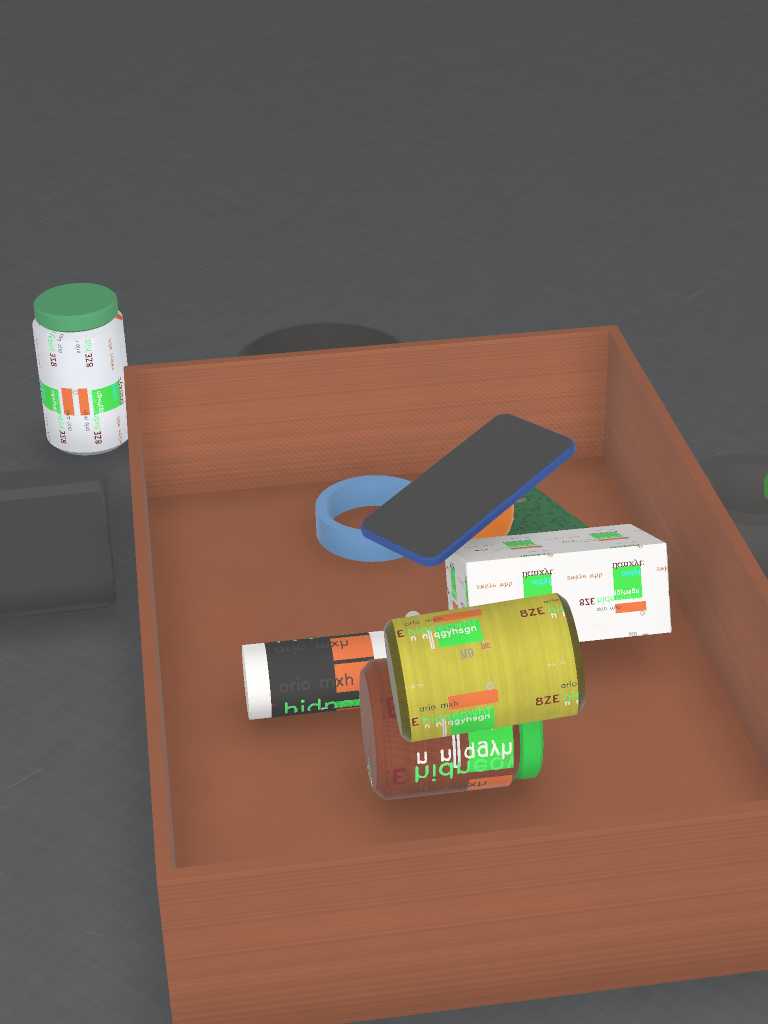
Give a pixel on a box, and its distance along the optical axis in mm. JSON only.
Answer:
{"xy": [576, 567], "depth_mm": 1271}

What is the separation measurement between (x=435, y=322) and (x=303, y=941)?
91.1 cm

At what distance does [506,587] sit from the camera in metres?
1.266

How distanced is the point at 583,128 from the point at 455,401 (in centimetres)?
85.0

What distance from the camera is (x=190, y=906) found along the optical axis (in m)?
0.979

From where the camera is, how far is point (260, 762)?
1.234m

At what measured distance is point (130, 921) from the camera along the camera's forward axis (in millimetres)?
1113

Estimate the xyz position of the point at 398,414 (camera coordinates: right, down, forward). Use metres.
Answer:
(0.012, -0.080, 1.525)

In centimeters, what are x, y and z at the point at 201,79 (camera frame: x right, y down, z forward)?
(-24.0, -56.9, 245.6)

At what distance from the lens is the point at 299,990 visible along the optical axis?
1022 mm

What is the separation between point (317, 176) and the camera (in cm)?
214.8

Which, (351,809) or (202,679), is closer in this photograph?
(351,809)

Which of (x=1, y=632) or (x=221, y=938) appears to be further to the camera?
(x=1, y=632)

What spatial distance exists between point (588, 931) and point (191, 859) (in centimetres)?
26.3

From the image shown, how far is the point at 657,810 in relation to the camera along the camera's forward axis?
1184 mm

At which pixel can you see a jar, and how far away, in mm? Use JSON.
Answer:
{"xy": [81, 367], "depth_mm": 1549}

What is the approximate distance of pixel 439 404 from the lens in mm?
1526

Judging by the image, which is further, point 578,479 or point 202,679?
point 578,479

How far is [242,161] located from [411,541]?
1008mm
